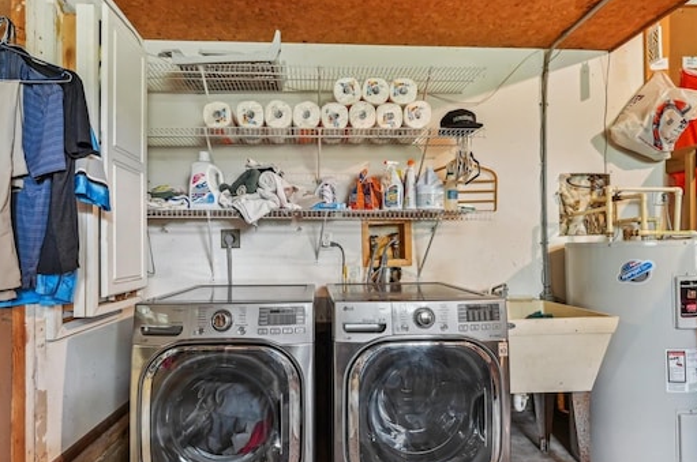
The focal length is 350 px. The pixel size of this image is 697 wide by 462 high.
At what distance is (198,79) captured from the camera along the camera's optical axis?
207 centimetres

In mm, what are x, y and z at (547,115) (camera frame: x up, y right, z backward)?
(780, 1333, -2528)

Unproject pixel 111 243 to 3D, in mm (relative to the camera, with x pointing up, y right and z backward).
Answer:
(-55, -1056, -1497)

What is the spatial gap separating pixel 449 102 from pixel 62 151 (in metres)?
2.18

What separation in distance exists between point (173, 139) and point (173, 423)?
1.62m

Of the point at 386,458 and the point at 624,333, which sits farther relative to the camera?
the point at 624,333

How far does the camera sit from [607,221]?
2.11 metres

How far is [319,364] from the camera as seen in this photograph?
6.55ft

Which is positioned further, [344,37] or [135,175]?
[344,37]

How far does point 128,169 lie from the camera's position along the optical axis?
168cm

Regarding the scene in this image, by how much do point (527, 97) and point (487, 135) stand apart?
14.9 inches

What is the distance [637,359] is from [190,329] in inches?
81.7

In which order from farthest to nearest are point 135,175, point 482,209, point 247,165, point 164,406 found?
1. point 482,209
2. point 247,165
3. point 135,175
4. point 164,406

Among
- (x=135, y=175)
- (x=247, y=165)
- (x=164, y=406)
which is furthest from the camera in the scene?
(x=247, y=165)

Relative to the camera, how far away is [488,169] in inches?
96.7

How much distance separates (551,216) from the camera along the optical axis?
250cm

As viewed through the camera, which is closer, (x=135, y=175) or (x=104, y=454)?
(x=104, y=454)

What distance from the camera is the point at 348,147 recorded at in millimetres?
2325

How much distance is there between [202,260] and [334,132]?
1.15 metres

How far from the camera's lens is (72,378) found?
143 centimetres

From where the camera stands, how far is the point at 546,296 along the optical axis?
96.9 inches

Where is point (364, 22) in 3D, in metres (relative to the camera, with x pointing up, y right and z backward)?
(1.22, 0.09, -2.14)

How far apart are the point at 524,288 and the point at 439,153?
3.53 feet
